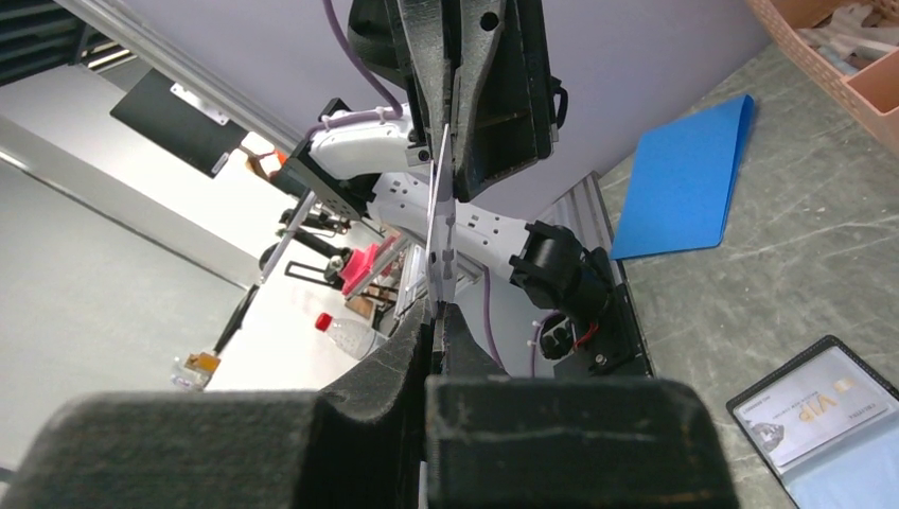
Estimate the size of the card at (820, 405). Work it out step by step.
Actual size ≈ 9.4 cm
Edges: (758, 445), (868, 375)
Size in the image = sqrt((868 - 758)^2 + (445 - 375)^2) = 130 px
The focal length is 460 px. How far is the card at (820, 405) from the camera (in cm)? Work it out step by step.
Depth = focal length * actual size / size in the image = 460 * 9.4 / 130 = 33.3 cm
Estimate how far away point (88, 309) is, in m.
2.66
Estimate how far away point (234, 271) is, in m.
3.24
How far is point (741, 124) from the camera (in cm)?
57.3
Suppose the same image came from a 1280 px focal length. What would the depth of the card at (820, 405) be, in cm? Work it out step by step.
Depth = focal length * actual size / size in the image = 1280 * 9.4 / 130 = 92.6 cm
